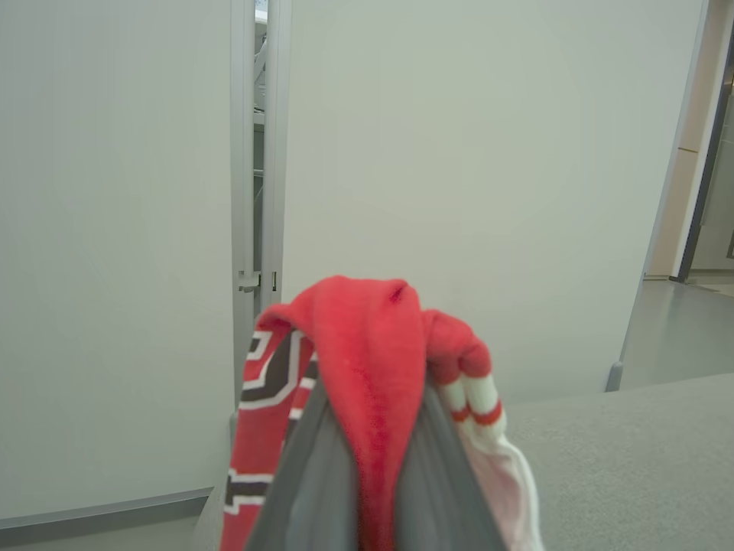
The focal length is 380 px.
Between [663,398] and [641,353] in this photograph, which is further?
[641,353]

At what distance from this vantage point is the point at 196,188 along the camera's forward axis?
22.72 inches

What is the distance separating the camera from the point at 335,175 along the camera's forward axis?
2.119ft

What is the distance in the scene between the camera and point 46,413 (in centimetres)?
57.4

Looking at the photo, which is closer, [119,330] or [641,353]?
[119,330]

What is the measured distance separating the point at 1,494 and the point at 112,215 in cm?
50.3

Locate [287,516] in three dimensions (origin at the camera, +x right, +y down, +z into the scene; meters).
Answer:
(-0.011, 0.035, 0.053)

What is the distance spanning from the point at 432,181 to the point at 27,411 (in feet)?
2.56

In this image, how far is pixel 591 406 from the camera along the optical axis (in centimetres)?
54.8

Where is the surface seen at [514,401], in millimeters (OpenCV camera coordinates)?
(364, 312, 926)

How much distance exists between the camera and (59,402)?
576mm

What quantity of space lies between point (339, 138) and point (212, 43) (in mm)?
230

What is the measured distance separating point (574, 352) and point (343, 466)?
1.06m

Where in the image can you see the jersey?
(364, 337)

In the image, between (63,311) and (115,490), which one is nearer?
(63,311)

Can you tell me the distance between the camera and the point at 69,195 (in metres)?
0.52

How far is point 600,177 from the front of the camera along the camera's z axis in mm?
850

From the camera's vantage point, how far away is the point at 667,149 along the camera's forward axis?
2.961 ft
